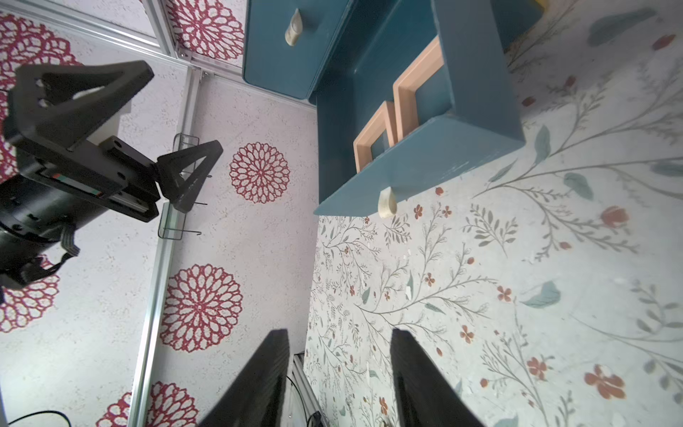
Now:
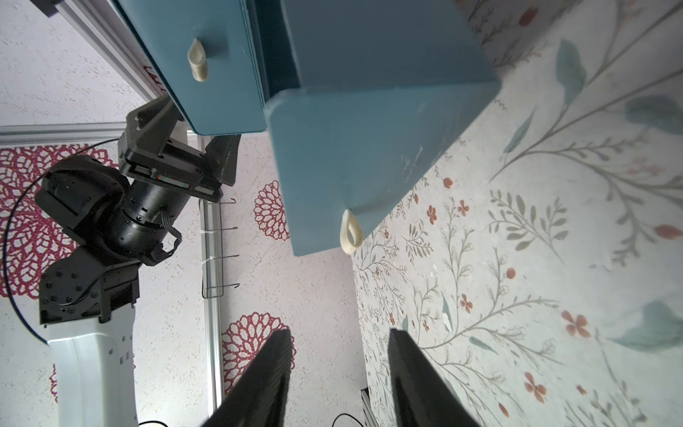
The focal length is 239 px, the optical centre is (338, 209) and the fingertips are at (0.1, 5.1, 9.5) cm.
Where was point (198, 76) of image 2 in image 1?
[290, 41]
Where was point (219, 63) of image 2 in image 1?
[305, 36]
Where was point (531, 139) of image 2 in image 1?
[508, 178]
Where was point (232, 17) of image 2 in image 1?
[334, 7]
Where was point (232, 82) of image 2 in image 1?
[303, 53]
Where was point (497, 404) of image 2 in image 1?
[435, 348]
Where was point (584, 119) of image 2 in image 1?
[542, 175]
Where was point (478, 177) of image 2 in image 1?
[465, 193]
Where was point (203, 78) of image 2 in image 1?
[292, 44]
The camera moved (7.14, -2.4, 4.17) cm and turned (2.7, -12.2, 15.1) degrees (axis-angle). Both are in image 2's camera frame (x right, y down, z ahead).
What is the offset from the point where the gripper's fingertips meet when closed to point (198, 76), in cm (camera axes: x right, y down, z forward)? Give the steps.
Match in image 1: (290, 41)
Lens distortion: small
Without the rotation = (290, 41) rotated by (-2.7, 12.2, -15.1) degrees = (304, 73)
Parallax in x = 304 - 198 = 106 px
Pixels from centre = 304 - 338 = -34 px
Depth = (focal length * move right - pixels from centre * move ahead) / parallax = (239 * 7.14 - (-34) * 4.17) / 106 = (1706.46 - (-141.78)) / 106 = 1848.24 / 106 = 17.4 cm
Right of the camera ≈ -10.2 cm
Down from the camera ≈ -9.0 cm
From the fingertips = (right, down, depth) - fingertips = (-10.2, -9.0, 17.4) - (0.1, 5.1, 9.5) = (-10.3, -14.1, 7.9) cm
Between the fingers? no
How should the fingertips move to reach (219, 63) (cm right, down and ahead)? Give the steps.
Match in image 1: (305, 36)
Lens distortion: small
Without the rotation = (305, 36) rotated by (-2.7, 12.2, -15.1) degrees = (316, 64)
Parallax in x = 316 - 219 = 97 px
Pixels from centre = 316 - 338 = -22 px
Depth = (focal length * move right - pixels from centre * move ahead) / parallax = (239 * 7.14 - (-22) * 4.17) / 97 = (1706.46 - (-91.74)) / 97 = 1798.2 / 97 = 18.5 cm
Right of the camera ≈ -9.2 cm
Down from the camera ≈ -10.5 cm
From the fingertips = (right, down, depth) - fingertips = (-9.2, -10.5, 18.5) - (0.1, 5.1, 9.5) = (-9.3, -15.6, 9.0) cm
Between the fingers? no
